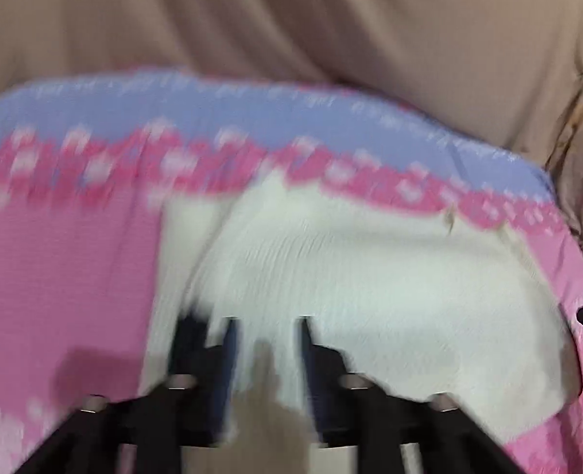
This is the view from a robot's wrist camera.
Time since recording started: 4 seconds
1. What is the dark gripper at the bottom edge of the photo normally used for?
It is normally used for grasping and moving objects.
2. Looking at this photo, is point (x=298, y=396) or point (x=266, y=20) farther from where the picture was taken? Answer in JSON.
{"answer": "point (x=266, y=20)"}
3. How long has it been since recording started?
It has been 4 seconds since recording started.
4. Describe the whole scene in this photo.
A blurry close view shows a large piece of off-white fabric lying on a pink cloth with a pale pattern and a blue border. Brownish-beige material is behind it at the top. Dark gripper parts reach in from the bottom edge.
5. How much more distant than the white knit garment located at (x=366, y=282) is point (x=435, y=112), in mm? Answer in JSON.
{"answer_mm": 374}
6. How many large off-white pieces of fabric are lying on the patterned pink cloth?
There is one large off-white piece of fabric on the pink cloth.
